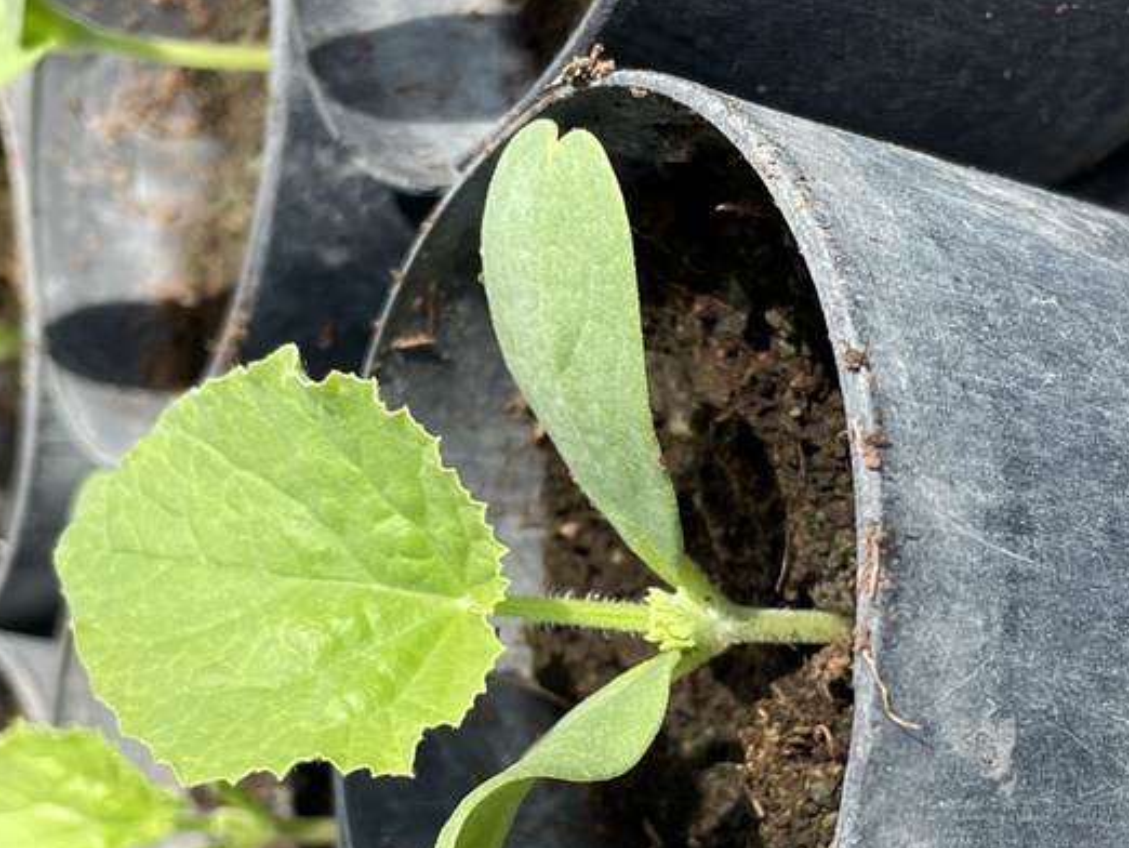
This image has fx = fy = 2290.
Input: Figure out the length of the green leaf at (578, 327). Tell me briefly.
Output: around 1.4 in
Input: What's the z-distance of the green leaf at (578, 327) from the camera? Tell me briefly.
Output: It's about 6.7 in away.
